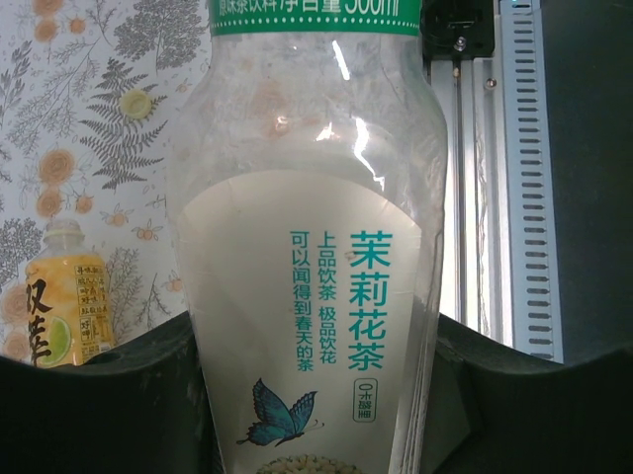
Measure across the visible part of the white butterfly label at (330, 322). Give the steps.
Actual size ≈ 4.4 cm
Opposite edges: (194, 322), (409, 322)
Size in the image = 409 - 194 = 215 px
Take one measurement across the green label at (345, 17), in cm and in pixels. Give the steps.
Actual size ≈ 3.8 cm
Opposite edges: (211, 17), (418, 17)
Size in the image = 418 - 211 = 207 px
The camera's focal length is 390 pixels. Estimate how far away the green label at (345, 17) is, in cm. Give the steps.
Depth = focal length * actual size / size in the image = 390 * 3.8 / 207 = 7.2 cm
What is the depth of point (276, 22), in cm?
6.4
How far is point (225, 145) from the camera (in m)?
0.068
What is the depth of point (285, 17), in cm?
6.3
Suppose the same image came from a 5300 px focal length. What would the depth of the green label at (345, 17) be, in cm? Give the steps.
Depth = focal length * actual size / size in the image = 5300 * 3.8 / 207 = 97.3 cm
